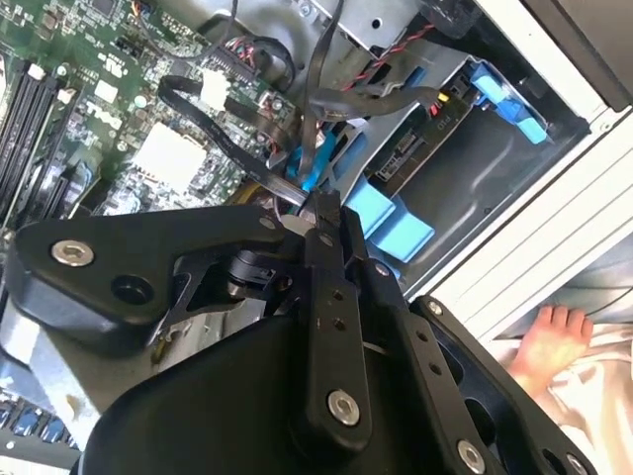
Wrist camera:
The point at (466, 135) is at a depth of 26.2 cm.
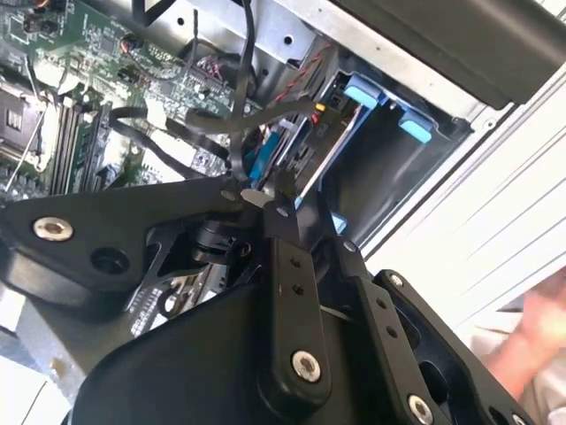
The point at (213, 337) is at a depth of 7.0 cm.
